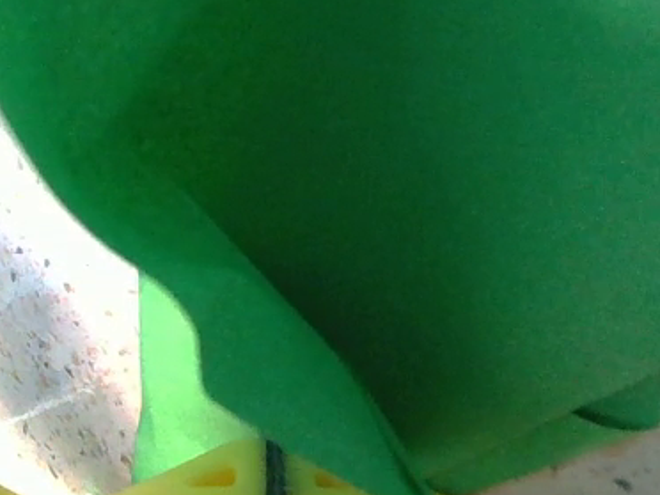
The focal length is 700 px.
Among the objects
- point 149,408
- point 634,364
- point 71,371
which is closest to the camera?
point 634,364

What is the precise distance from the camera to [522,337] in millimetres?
63

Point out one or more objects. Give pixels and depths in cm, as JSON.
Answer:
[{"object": "paper", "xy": [408, 89], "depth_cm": 6.2}]

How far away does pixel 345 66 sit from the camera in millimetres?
65

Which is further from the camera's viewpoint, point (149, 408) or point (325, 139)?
point (149, 408)

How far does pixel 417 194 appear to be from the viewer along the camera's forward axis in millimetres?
65

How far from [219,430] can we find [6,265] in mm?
64

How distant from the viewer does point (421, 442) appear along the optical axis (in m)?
0.07

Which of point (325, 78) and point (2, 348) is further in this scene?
point (2, 348)

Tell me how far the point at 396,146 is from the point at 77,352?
0.08 metres

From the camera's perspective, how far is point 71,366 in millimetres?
127

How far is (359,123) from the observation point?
0.218ft

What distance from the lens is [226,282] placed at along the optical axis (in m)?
0.08

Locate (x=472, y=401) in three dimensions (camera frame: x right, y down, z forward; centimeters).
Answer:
(1.4, 1.5, 6.9)

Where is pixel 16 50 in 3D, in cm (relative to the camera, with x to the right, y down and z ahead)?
(-3.2, -2.0, 6.8)

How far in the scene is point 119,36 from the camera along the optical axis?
0.07 metres

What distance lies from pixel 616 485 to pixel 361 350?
0.088 feet
